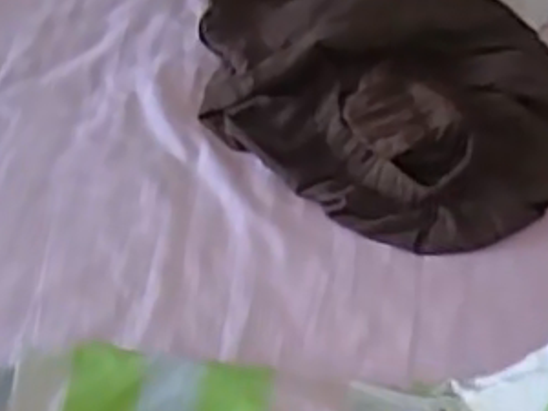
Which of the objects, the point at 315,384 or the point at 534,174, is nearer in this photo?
the point at 315,384

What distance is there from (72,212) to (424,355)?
1.035 feet

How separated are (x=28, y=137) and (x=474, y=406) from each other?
17.61 inches

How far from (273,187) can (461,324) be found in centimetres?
19.0

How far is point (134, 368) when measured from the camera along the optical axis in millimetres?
785

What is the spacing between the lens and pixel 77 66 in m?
0.974

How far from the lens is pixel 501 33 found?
0.983 m

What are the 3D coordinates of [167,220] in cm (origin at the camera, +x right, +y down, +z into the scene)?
(-9.1, 1.2, 89.7)

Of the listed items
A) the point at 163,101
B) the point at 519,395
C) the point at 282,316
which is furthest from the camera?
the point at 163,101

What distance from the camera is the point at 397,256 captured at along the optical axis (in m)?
0.882

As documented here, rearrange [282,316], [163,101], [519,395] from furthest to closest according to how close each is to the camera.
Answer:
[163,101] > [282,316] > [519,395]

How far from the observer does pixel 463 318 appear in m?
0.855

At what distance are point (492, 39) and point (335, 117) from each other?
183 mm

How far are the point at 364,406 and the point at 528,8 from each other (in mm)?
436

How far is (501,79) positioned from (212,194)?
27.6cm

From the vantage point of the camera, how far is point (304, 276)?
2.836 ft

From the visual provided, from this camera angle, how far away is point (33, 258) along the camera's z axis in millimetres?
868

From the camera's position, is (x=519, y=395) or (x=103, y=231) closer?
(x=519, y=395)

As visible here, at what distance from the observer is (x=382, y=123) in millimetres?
896

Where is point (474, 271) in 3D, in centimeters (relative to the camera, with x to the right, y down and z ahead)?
(16.2, 5.3, 87.7)

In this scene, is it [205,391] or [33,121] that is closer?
[205,391]

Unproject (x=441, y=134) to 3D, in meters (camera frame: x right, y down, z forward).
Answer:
(0.137, -0.059, 0.883)

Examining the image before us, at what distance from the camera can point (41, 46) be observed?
0.972 m
